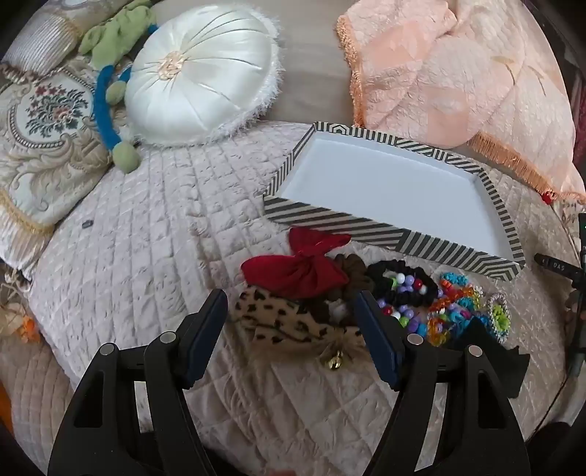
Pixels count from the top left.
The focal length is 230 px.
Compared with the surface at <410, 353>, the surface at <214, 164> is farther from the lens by 0.281 metres.
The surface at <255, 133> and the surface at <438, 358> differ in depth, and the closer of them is the surface at <438, 358>.
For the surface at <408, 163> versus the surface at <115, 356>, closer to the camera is the surface at <115, 356>.
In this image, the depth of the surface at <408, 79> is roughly 0.325 metres.
